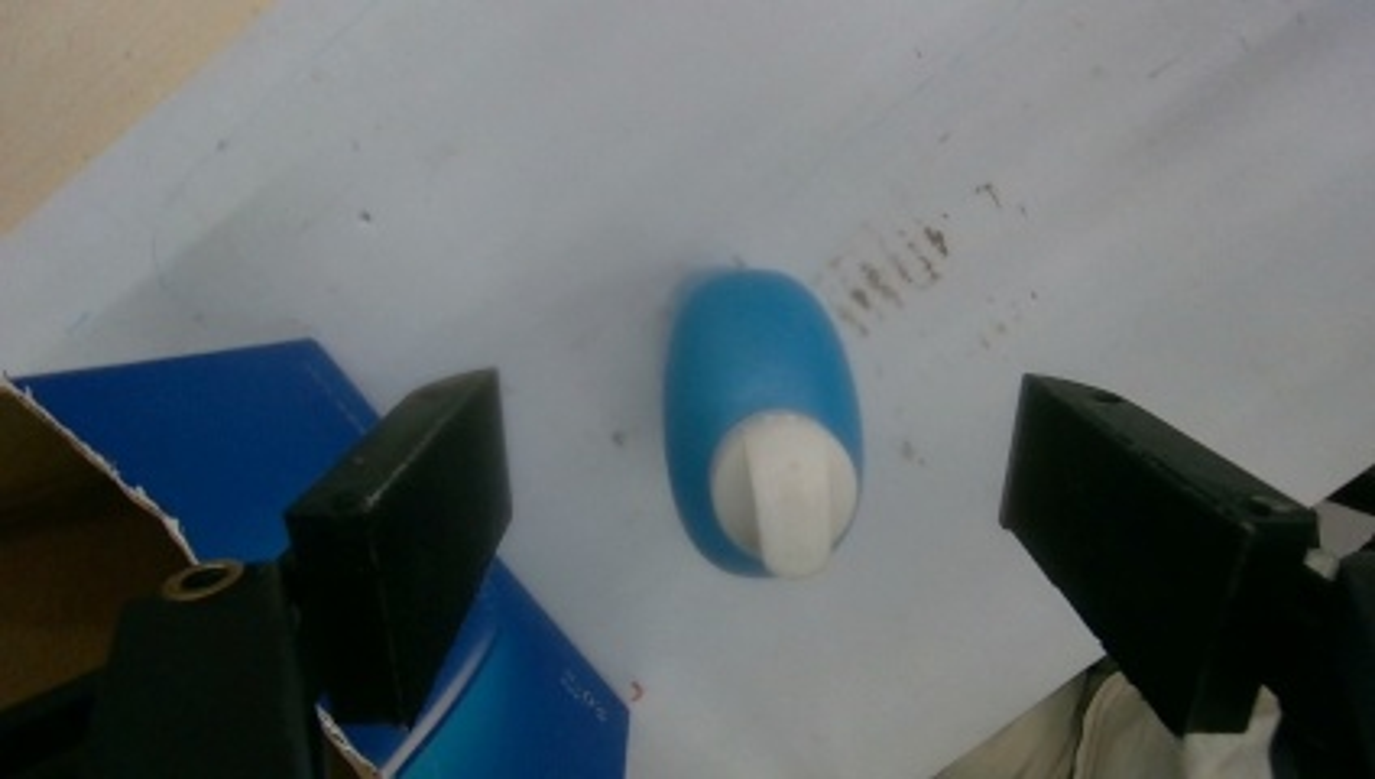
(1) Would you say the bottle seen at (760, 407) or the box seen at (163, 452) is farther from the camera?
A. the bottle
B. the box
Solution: B. the box
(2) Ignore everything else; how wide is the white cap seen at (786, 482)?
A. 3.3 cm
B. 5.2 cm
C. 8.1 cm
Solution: A. 3.3 cm
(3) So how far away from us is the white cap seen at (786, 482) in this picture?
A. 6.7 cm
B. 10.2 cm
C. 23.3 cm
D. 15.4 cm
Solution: D. 15.4 cm
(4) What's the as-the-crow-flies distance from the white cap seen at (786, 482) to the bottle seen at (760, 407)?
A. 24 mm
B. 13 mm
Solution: A. 24 mm
